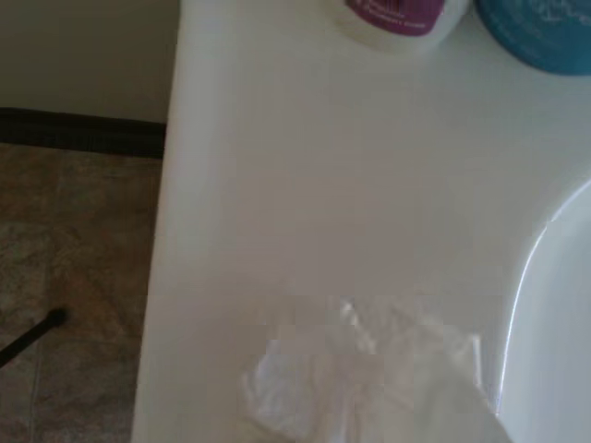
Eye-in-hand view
the point at (244,101) observed depth ... 0.17 m
which farther the point at (429,213) or the point at (120,311) ... the point at (120,311)
the point at (46,384) depth ... 0.96 m
viewer distance to the point at (271,154) ... 0.17 m
depth of the point at (517,257) ... 0.17 m
estimated 3D distance, the point at (517,257) to the point at (120,311) ... 0.90 m
